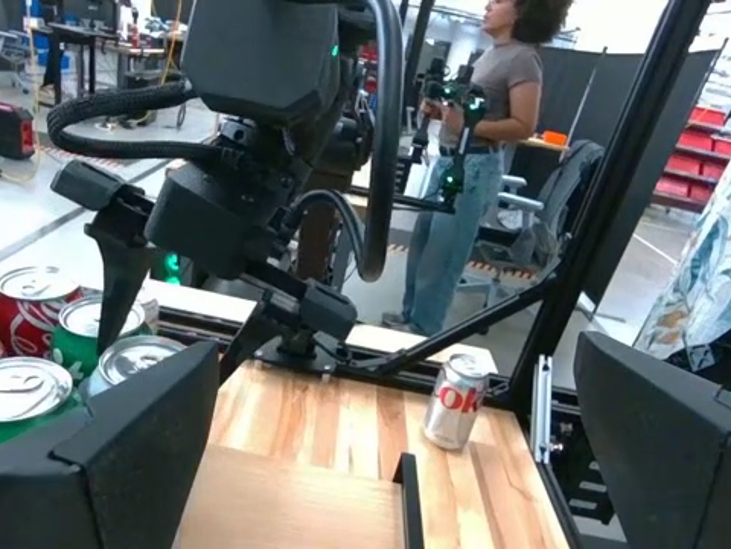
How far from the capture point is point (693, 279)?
2477mm

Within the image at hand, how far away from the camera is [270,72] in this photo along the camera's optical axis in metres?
0.198

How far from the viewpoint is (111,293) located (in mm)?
276

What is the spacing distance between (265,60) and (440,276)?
78.33 inches

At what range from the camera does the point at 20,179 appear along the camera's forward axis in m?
3.467

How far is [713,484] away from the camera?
0.246 feet

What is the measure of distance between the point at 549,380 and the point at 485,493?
0.675ft

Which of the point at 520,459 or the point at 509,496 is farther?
the point at 520,459

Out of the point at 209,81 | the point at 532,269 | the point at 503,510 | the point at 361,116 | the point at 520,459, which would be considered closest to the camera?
the point at 209,81

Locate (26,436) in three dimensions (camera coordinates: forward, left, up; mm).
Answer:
(61, 44, -21)

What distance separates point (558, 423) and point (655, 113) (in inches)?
18.41

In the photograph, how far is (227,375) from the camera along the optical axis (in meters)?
0.289

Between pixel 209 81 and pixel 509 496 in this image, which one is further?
pixel 509 496

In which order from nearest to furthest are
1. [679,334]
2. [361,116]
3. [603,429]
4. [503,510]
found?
[603,429]
[361,116]
[503,510]
[679,334]

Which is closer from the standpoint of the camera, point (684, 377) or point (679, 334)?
point (684, 377)

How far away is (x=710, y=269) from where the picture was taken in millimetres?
2383

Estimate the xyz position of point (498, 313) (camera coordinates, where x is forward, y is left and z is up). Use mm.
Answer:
(733, -192, -57)

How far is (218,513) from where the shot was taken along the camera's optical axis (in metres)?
0.350

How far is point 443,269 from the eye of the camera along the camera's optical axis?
2.132m

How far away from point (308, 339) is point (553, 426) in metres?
0.410

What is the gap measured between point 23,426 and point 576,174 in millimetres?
2836

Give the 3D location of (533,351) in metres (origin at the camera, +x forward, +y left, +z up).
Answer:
(0.761, -0.252, -0.116)

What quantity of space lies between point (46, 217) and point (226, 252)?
342.0 centimetres
